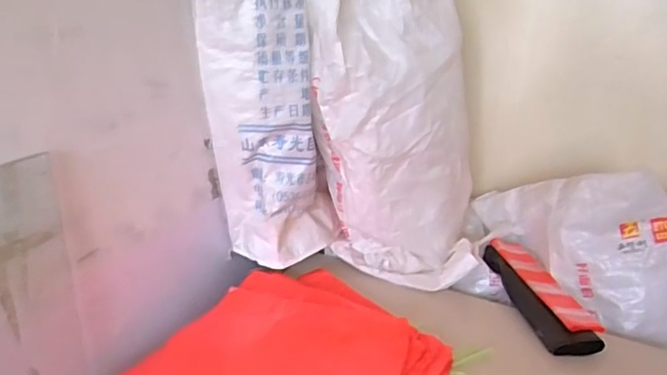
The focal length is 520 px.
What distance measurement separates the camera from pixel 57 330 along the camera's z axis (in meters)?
0.716

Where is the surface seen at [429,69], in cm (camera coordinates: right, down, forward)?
(17.3, -21.1, 91.2)

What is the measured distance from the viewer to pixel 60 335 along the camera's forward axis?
0.723 metres

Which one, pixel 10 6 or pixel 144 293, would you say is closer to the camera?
pixel 10 6

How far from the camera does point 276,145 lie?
92.7 cm

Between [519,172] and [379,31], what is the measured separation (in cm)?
61.1

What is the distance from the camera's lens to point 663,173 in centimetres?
111.1

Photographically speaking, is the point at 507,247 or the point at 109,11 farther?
the point at 507,247

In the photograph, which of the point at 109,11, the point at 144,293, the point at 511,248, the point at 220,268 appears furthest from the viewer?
the point at 511,248

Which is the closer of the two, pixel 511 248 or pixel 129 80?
pixel 129 80

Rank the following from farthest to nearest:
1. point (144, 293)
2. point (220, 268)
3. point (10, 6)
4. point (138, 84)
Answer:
point (220, 268)
point (144, 293)
point (138, 84)
point (10, 6)

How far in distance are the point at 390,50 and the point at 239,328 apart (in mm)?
537

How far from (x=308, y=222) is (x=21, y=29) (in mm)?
596

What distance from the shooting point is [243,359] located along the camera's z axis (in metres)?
0.837

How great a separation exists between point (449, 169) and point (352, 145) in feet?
0.748

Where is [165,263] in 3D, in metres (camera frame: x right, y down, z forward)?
(-0.282, 0.127, 0.908)

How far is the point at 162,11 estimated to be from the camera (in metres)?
0.773

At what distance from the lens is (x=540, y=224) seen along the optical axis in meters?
1.094

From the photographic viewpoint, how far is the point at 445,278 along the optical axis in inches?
40.40

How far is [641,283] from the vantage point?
0.972 m

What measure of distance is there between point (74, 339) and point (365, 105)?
560mm

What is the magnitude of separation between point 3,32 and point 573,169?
3.842ft

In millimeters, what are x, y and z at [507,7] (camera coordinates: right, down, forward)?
(396, -410, 1146)
